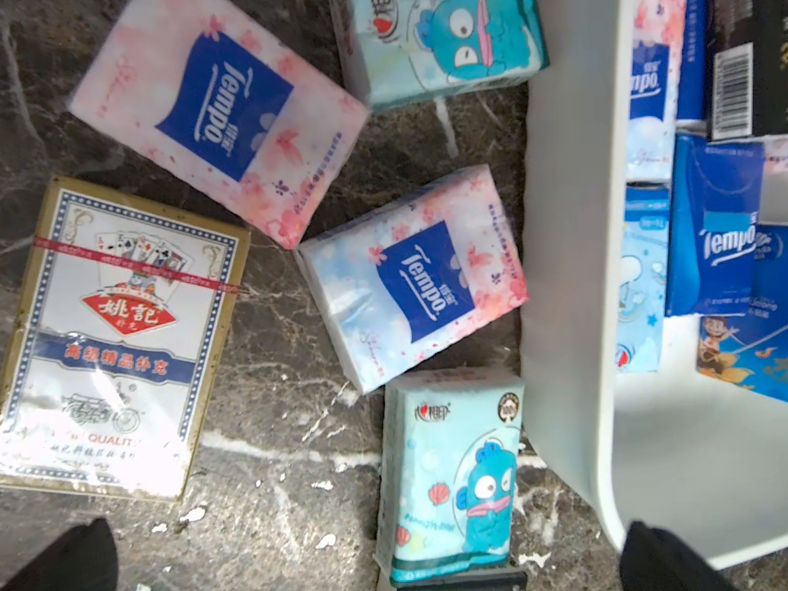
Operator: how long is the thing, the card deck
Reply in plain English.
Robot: I'd put the card deck at 3.4 inches.
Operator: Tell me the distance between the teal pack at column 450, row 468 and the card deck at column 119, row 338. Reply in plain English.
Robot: Roughly 4.8 inches.
